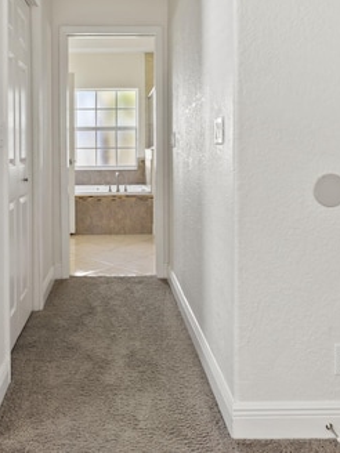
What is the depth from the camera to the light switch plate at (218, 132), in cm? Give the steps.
Edges: (219, 117), (219, 145)
Physical size across the line of sight ≈ 11.6 cm
Size in the image = 145 − 117 = 28 px
Focal length ≈ 530 px
Depth = focal length × physical size ÷ size in the image = 530 × 11.6 ÷ 28 = 219.6 cm
